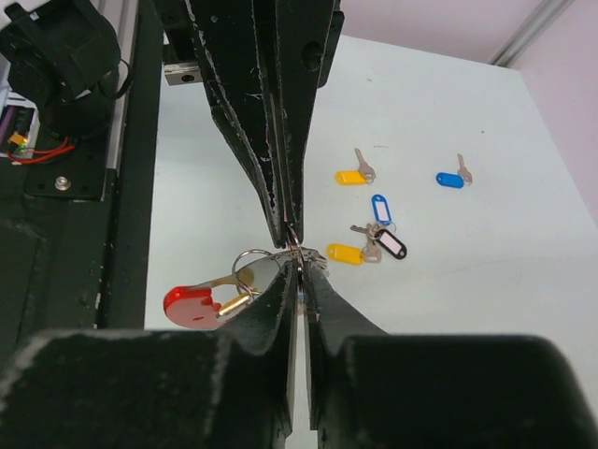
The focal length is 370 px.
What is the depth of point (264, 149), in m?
0.140
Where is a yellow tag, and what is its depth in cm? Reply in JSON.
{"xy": [341, 253], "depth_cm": 44.1}
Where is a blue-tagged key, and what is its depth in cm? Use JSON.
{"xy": [378, 201], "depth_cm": 49.6}
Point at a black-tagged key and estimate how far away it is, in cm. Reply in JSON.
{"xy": [387, 240], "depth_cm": 46.5}
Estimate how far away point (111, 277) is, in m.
0.367
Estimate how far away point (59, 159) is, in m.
0.390
